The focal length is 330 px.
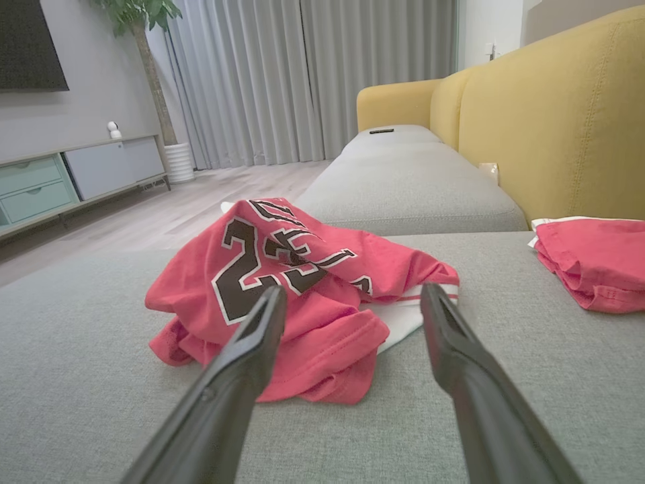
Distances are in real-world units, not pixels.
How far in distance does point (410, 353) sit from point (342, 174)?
84.6cm

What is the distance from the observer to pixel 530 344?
23.7cm

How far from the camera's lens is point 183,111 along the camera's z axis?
397.3 cm

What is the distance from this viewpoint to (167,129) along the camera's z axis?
3.504 metres

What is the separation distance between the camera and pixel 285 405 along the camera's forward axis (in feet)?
0.731

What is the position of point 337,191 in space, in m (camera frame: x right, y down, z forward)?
(0.039, -0.127, 0.852)

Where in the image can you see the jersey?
(295, 290)

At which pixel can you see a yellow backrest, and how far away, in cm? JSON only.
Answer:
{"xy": [611, 113], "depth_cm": 49.9}

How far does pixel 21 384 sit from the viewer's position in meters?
0.287

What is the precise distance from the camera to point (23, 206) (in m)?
1.966

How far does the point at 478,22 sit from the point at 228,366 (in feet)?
9.913

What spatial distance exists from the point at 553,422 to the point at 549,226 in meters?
0.256

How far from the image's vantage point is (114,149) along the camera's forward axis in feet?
8.530

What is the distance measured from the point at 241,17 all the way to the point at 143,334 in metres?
4.043

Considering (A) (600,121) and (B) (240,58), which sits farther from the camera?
(B) (240,58)

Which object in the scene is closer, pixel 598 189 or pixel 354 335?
pixel 354 335

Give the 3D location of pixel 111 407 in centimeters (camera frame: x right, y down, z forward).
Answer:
(-15.9, 12.4, 24.9)

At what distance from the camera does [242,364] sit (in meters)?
0.077

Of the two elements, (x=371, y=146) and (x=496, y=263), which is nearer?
(x=496, y=263)
